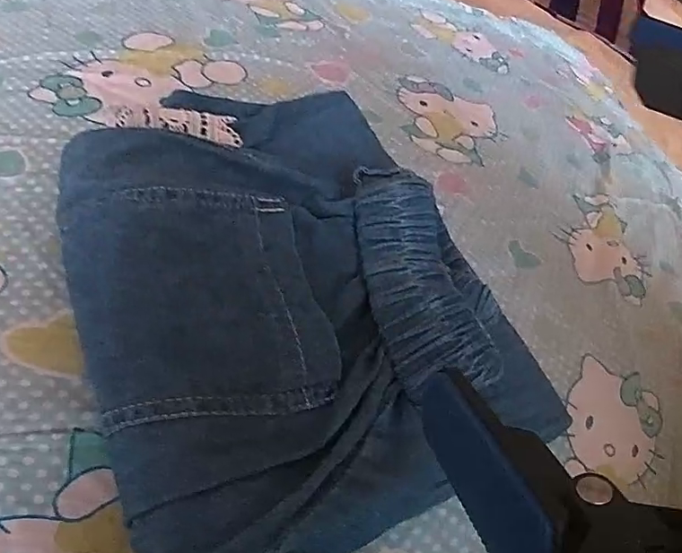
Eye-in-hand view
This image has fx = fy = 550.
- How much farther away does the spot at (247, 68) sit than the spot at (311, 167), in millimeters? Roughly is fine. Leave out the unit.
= 78
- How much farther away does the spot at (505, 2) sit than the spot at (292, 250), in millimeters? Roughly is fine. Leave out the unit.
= 574
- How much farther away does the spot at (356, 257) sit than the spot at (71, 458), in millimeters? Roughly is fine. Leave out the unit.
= 55
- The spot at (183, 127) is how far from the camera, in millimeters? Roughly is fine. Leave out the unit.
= 250
